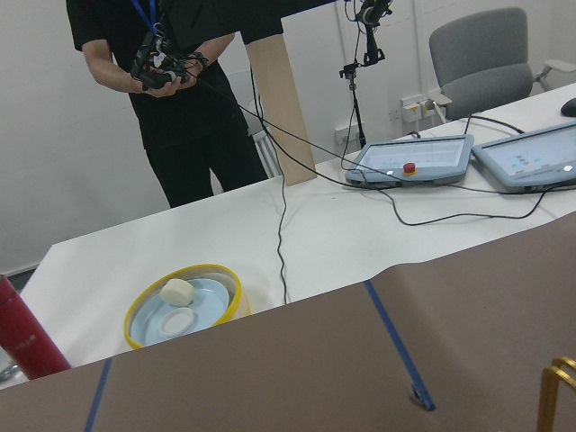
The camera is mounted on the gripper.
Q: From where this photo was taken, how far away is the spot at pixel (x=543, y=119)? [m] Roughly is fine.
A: 1.12 metres
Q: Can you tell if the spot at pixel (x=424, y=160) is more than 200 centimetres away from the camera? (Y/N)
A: N
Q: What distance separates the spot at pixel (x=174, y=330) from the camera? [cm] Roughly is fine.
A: 73 centimetres
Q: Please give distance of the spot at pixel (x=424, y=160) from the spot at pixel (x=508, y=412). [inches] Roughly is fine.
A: 29 inches
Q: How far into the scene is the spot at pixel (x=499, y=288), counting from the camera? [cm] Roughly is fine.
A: 59 centimetres
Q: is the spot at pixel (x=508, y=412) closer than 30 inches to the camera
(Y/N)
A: Y
